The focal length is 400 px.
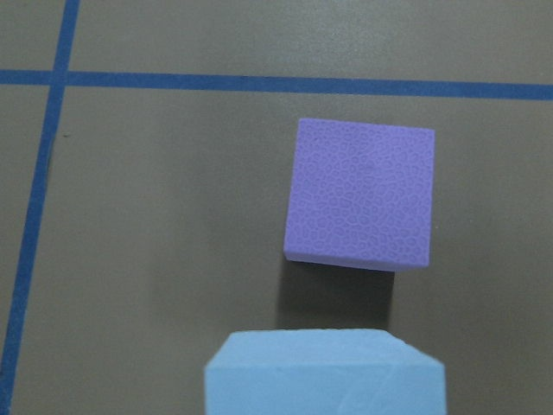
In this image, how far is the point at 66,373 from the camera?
0.22 m

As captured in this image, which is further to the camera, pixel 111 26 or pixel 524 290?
pixel 111 26

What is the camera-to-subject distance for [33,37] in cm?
26.3

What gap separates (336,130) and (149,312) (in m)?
0.15

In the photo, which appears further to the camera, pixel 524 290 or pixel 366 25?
pixel 366 25

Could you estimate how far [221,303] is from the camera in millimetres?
227

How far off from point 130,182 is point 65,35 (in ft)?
0.37

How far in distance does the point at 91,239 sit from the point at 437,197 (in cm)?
20.6

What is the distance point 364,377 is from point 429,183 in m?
0.10

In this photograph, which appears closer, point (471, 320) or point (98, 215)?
point (471, 320)

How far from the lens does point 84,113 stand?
252mm

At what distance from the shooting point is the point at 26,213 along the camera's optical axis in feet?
0.79

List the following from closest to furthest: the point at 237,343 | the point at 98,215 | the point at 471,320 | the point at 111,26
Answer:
1. the point at 237,343
2. the point at 471,320
3. the point at 98,215
4. the point at 111,26

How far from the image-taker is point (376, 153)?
17.6 centimetres

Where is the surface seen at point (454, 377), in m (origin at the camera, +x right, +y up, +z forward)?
(0.096, -0.092, 0.214)

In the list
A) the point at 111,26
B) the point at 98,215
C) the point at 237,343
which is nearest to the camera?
the point at 237,343

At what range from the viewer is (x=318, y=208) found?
0.567ft

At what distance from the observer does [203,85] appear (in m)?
0.25

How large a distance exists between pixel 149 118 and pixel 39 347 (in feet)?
0.49

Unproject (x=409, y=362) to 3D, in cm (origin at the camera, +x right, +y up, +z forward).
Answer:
(3.2, -3.8, 9.6)

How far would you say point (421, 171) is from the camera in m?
0.17

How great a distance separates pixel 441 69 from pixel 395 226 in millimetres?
130

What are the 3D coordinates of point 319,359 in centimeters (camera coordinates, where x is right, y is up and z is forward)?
(1.1, -3.9, 10.1)
